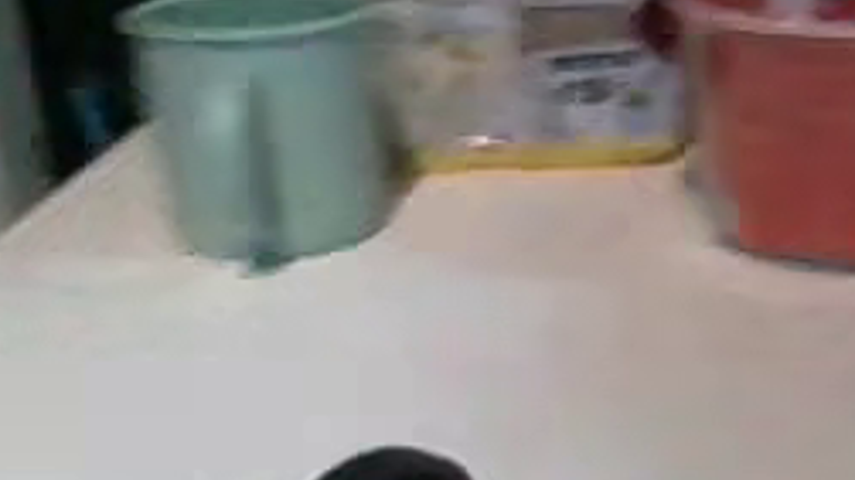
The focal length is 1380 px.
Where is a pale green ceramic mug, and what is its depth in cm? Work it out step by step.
Location: (263, 73)
Endpoints: (156, 129), (384, 118)
Apparent span = sqrt((384 - 156)^2 + (129 - 118)^2) = 228 px
Real span ≈ 7.6 cm
Depth = focal length * real span / apparent span = 1380 * 7.6 / 228 = 46.0 cm
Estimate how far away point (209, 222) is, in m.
0.470
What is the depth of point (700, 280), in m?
0.450
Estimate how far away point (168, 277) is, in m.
0.463
